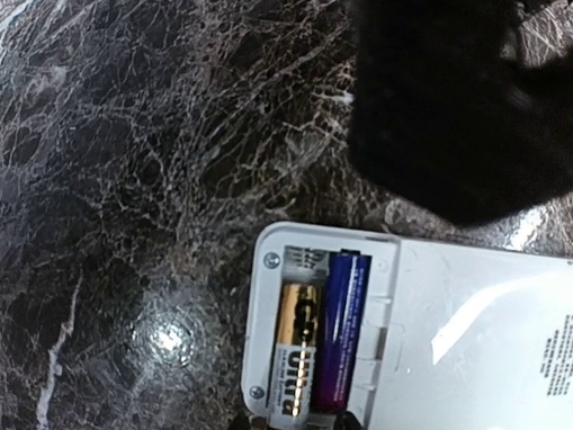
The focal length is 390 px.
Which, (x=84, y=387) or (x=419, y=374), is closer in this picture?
(x=419, y=374)

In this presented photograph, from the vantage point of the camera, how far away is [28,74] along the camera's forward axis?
0.118 m

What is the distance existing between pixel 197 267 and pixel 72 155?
0.058 m

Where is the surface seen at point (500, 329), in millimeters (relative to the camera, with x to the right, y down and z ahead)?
(55, 29, 86)

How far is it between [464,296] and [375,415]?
38 mm

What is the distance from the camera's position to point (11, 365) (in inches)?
4.50

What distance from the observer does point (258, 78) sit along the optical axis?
111 millimetres

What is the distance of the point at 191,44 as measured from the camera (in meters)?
0.113

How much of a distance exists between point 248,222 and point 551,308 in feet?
0.290

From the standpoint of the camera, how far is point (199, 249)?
11.0 cm

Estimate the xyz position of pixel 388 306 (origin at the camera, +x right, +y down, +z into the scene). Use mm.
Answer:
(25, 22, 90)

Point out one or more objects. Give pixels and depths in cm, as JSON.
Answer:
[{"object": "blue battery", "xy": [339, 332], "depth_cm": 8.9}, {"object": "remote", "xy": [474, 348], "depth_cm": 8.6}]

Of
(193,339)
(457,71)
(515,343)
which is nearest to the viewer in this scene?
(457,71)

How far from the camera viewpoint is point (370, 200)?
4.21 inches

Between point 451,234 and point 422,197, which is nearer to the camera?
point 422,197

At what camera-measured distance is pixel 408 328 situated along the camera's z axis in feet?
0.291

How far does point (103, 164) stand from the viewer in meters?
0.114

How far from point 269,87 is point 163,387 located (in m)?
0.098
